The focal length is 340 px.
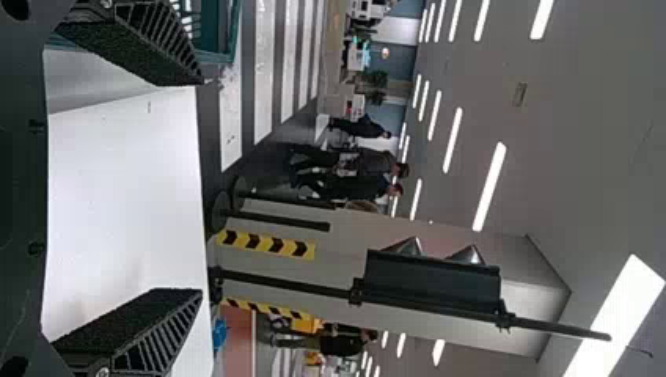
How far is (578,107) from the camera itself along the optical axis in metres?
2.70

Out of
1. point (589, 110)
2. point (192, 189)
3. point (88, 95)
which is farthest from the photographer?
point (589, 110)

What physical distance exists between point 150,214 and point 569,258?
2.92 metres

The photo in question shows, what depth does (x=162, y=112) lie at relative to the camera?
55.2cm

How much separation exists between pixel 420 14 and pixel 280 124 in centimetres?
955.0

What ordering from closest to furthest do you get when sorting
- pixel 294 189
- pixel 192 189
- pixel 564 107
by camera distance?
1. pixel 192 189
2. pixel 564 107
3. pixel 294 189

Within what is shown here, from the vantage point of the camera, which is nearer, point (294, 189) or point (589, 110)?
point (589, 110)

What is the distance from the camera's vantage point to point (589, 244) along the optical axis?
2.35 metres

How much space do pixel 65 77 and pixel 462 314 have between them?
1.85 m

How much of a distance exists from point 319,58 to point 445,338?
4.95 meters

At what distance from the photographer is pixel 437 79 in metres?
8.89

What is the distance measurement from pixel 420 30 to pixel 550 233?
10487 mm

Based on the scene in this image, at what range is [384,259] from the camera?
72.83 inches

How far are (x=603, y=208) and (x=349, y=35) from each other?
768.9 centimetres

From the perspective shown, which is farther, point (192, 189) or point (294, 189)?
point (294, 189)

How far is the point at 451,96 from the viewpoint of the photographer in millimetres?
7094

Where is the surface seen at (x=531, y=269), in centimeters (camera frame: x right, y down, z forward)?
(157.6, 65.5, 268.6)

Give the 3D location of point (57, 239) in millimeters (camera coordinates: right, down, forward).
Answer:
(-320, 61, 391)

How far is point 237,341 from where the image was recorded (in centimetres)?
373.0

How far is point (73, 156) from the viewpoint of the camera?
396mm

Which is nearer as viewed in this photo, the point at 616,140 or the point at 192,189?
the point at 192,189

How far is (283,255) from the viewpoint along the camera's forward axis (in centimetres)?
274.3

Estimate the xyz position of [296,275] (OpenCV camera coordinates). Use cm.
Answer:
(-30.1, 72.2, 277.2)
